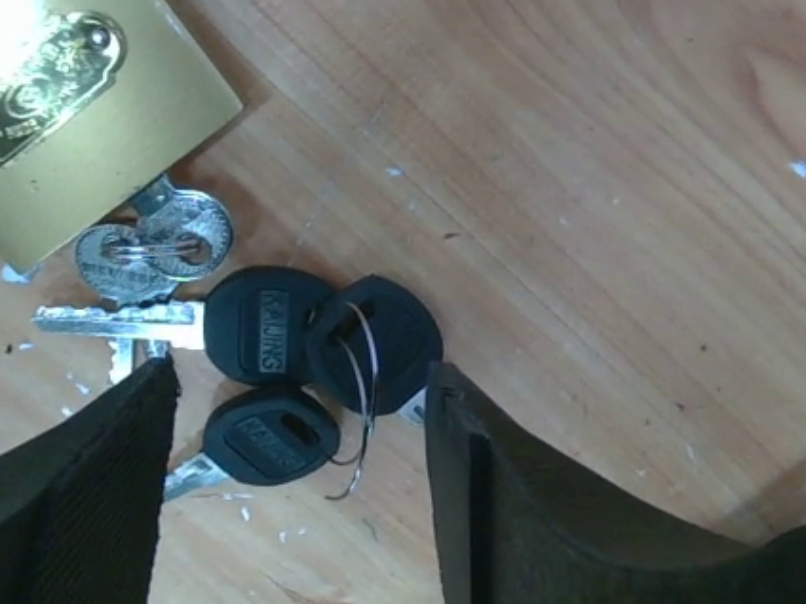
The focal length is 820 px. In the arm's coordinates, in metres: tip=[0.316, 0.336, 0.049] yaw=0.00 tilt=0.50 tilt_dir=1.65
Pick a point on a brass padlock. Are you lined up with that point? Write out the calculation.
Brass padlock: pixel (46, 103)
Spot straight below the gripper: (309, 335)
Gap right in the picture ≈ -0.044 m
Gap up in the picture ≈ 0.048 m
Picture right, in the arm's axes = (cos(yaw), sin(yaw)) = (cos(0.00), sin(0.00)) = (1.000, 0.000)
Picture up, in the arm's axes = (-sin(yaw), cos(yaw)) = (0.000, 1.000)
Move = gap right * picture right + gap up * picture up = -0.044 * (1.000, 0.000) + 0.048 * (0.000, 1.000) = (-0.044, 0.048) m
Target = tip + move = (0.316, 0.336) + (-0.044, 0.048) = (0.272, 0.384) m
Length of the move = sqrt((-0.044)^2 + 0.048^2) = 0.065 m
Lined up (within 0.02 m)? 0.065 >= 0.02, so no
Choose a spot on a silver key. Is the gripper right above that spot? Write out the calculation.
Silver key: pixel (151, 230)
Spot straight below the gripper: (309, 335)
Gap right in the picture ≈ -0.031 m
Gap up in the picture ≈ 0.022 m
Picture right, in the arm's axes = (cos(yaw), sin(yaw)) = (cos(0.00), sin(0.00)) = (1.000, 0.000)
Picture up, in the arm's axes = (-sin(yaw), cos(yaw)) = (0.000, 1.000)
Move = gap right * picture right + gap up * picture up = -0.031 * (1.000, 0.000) + 0.022 * (0.000, 1.000) = (-0.031, 0.022) m
Target = tip + move = (0.316, 0.336) + (-0.031, 0.022) = (0.285, 0.358) m
Length of the move = sqrt((-0.031)^2 + 0.022^2) = 0.038 m
Lined up (within 0.02 m)? 0.038 >= 0.02, so no
